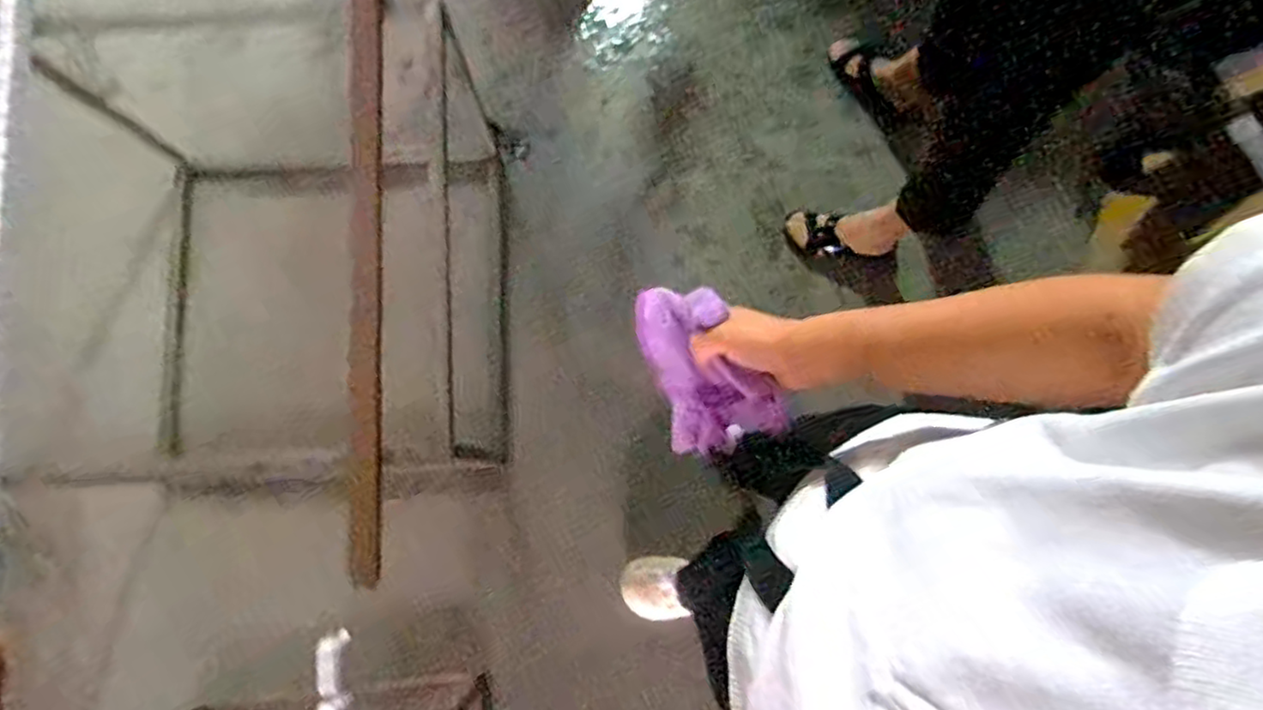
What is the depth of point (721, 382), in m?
0.55
